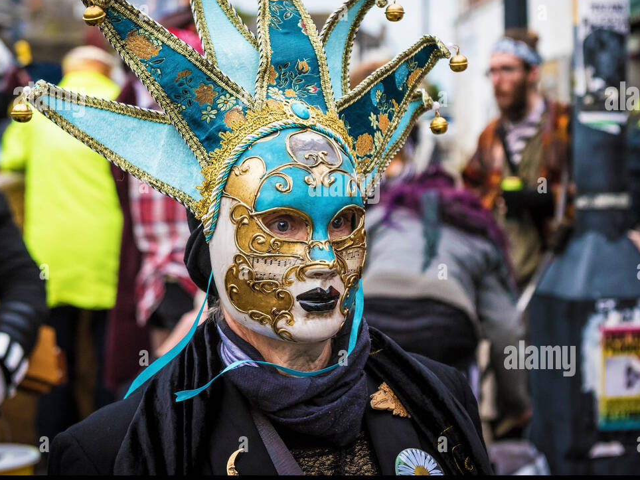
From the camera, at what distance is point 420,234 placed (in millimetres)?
4010

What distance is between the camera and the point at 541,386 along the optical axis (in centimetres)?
492

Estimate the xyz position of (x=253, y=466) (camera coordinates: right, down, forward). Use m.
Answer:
(-0.16, 0.55, 2.26)

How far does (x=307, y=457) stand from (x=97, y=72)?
4034 millimetres

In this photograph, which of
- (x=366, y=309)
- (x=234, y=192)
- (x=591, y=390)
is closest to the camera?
(x=234, y=192)

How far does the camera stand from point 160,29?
236 centimetres

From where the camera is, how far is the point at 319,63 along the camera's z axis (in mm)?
2457

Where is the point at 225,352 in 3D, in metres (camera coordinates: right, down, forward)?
(-0.24, 0.29, 2.38)

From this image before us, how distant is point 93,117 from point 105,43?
406 cm

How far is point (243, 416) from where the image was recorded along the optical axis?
91.0 inches

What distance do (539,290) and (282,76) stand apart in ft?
9.64

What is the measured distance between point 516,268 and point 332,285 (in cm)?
389

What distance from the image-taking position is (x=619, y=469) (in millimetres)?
4684

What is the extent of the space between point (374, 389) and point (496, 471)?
2390 mm

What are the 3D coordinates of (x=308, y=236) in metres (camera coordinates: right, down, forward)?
(-0.03, -0.01, 2.28)

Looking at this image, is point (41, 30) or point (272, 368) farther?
point (41, 30)

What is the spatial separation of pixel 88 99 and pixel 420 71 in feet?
3.03

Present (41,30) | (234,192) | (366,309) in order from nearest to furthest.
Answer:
(234,192), (366,309), (41,30)

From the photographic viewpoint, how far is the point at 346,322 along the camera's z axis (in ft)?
8.12

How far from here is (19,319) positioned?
401 centimetres

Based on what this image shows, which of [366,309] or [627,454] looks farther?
[627,454]

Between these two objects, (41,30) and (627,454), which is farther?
(41,30)

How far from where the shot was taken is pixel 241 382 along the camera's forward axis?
2.29 meters
